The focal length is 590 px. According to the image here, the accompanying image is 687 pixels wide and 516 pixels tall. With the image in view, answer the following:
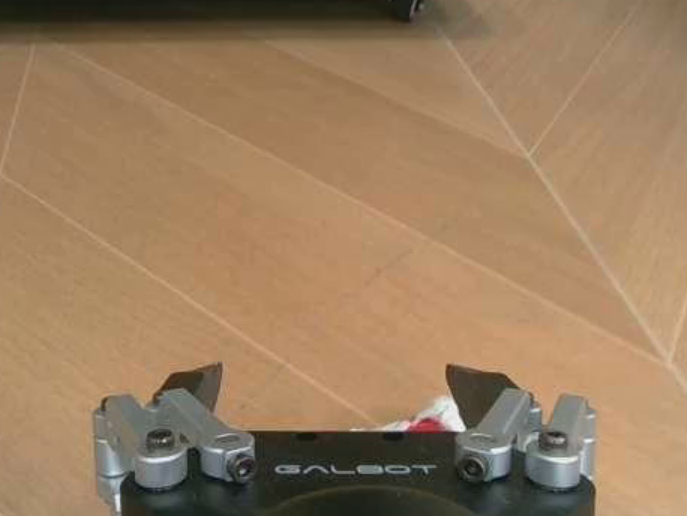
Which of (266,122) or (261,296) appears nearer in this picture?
(261,296)

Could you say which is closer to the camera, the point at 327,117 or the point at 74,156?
the point at 74,156

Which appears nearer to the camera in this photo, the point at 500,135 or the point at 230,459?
the point at 230,459

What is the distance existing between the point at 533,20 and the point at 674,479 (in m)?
0.53

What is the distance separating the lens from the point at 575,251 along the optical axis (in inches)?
16.66

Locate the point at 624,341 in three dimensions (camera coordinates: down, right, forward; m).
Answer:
(0.052, 0.174, 0.376)

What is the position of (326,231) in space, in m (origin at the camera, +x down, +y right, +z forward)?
(-0.018, -0.012, 0.401)

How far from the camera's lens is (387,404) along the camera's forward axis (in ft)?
1.05

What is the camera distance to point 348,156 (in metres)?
0.46

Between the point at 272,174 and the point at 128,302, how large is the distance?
0.15m

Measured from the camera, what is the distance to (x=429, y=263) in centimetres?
39.6

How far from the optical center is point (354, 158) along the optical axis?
1.501ft

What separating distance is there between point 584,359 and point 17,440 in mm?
315

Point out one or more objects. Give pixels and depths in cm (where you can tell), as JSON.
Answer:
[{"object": "floor", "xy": [284, 180], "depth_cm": 42.9}, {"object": "white-red wrapper", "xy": [425, 417]}]

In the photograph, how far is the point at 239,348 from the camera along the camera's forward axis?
329mm

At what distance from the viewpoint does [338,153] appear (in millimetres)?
459

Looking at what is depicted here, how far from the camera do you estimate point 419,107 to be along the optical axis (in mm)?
520

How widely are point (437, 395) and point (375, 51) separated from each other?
0.37 metres
